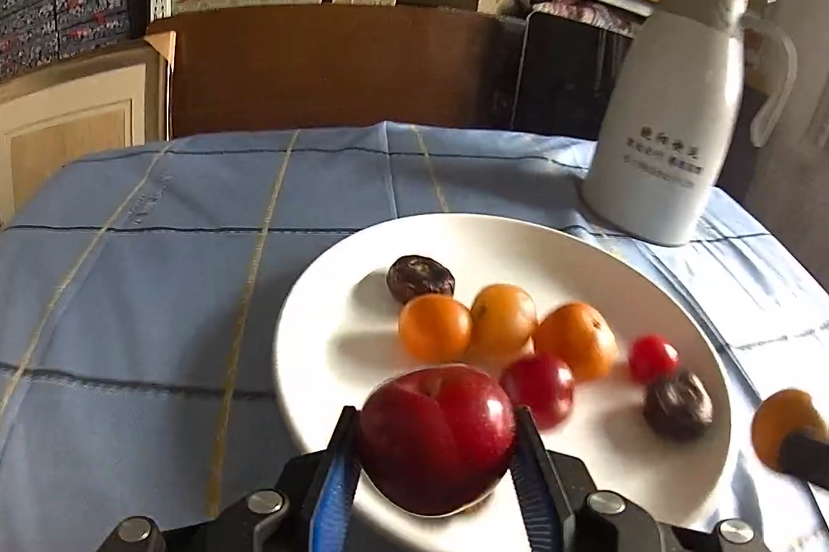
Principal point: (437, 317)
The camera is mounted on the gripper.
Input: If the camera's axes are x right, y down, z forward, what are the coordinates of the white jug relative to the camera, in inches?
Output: (8.8, -7.2, 13.6)
